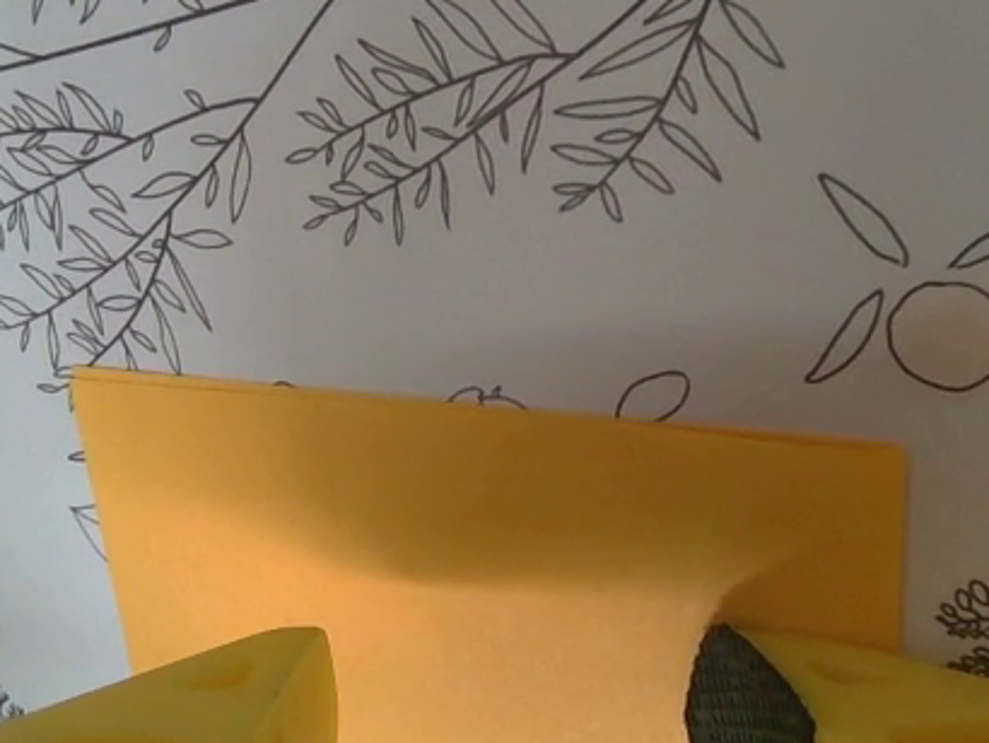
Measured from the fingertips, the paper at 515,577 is 0.9 centimeters away.
